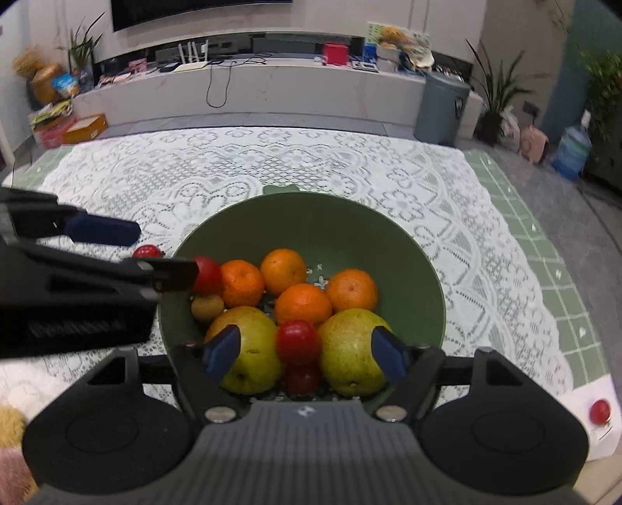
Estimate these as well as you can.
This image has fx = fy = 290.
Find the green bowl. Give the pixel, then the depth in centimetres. (307, 218), 26.2 cm
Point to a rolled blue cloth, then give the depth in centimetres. I can't find the rolled blue cloth in this picture.
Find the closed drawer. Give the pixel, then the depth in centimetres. I don't see a closed drawer.
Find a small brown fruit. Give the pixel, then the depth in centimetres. (208, 307), 20.9 cm
